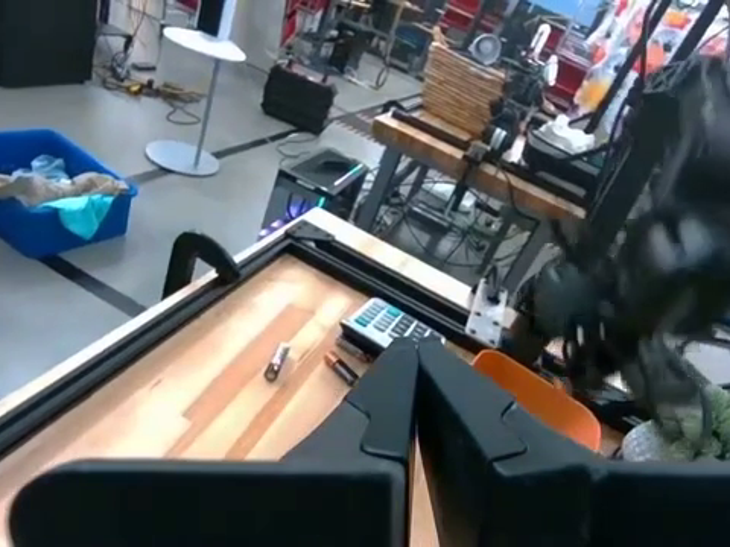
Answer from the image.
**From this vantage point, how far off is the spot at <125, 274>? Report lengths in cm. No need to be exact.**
189 cm.

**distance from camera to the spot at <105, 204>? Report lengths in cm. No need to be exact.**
188 cm.

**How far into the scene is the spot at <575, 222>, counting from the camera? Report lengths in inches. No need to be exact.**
62 in.

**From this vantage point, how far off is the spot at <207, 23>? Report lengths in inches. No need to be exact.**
102 in.

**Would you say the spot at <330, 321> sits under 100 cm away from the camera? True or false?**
True.

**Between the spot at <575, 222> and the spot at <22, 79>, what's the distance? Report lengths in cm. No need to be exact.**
314 cm.

